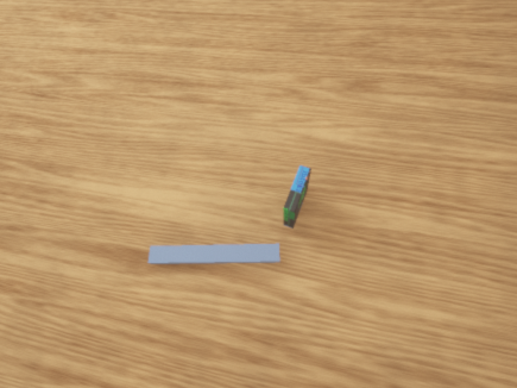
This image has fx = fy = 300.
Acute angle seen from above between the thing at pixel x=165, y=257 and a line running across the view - 1°
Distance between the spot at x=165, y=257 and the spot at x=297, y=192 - 0.156 metres
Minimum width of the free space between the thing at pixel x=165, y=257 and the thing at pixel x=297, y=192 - 0.022 metres
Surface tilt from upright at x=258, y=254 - 90°
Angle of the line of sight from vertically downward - 20°
